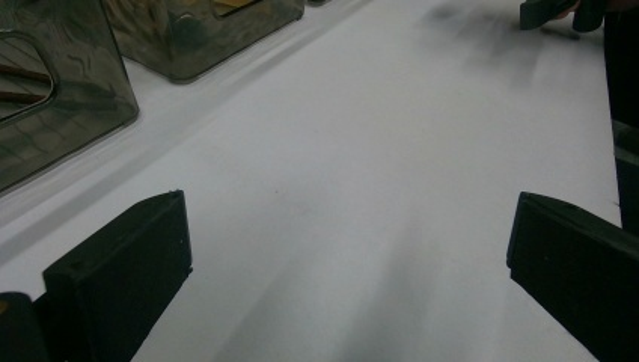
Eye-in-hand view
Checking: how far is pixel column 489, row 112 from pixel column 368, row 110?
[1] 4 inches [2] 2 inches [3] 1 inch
1
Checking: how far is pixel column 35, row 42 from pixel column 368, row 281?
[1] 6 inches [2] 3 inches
1
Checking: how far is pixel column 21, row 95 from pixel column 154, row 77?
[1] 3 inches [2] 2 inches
1
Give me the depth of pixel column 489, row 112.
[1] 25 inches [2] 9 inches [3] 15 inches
2
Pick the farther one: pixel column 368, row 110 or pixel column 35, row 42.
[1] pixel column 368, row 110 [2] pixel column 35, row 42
1
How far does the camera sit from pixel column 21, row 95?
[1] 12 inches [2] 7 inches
2
